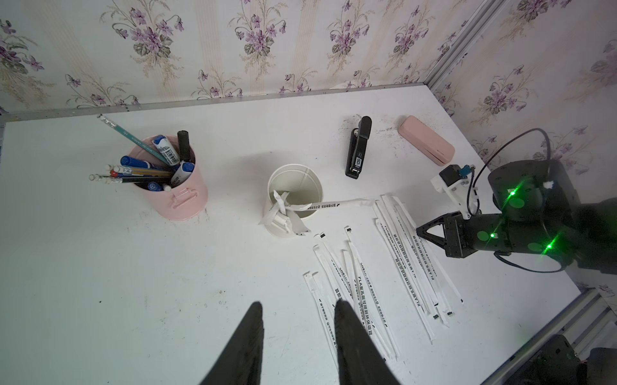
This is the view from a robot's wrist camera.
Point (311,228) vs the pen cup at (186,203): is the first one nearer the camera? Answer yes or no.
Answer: no
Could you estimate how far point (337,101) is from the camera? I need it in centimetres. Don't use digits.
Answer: sixty-four centimetres
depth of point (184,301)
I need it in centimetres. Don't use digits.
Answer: thirty-five centimetres
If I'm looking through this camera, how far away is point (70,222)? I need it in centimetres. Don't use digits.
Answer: thirty-five centimetres
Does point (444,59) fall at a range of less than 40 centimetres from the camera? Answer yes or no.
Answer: no
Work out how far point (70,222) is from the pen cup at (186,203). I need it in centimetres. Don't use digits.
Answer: nineteen centimetres
